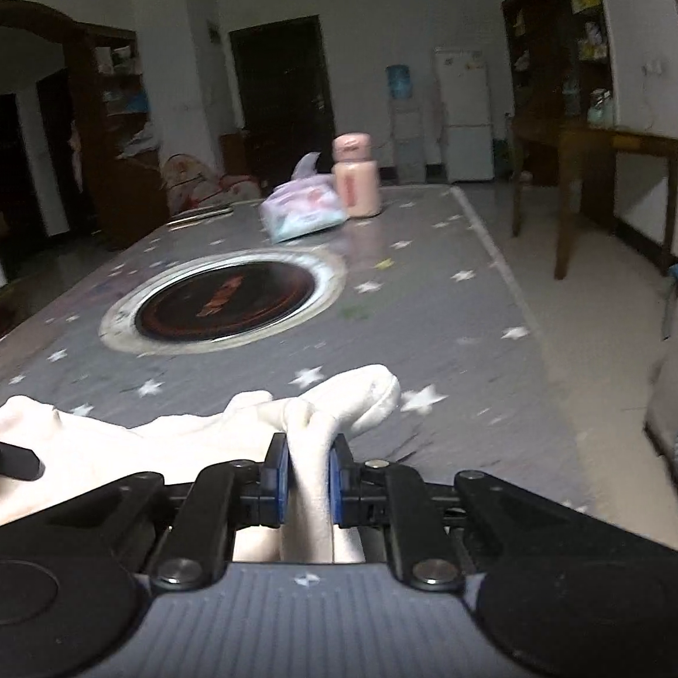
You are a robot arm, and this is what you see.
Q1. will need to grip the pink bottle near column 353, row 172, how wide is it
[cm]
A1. 7.8cm or so.

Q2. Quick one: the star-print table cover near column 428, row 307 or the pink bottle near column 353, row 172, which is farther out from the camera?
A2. It's the pink bottle.

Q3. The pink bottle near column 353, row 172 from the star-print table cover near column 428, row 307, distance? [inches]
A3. About 15.3in, straight-line.

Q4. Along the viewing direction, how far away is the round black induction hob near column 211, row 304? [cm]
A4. It's about 52.1cm away.

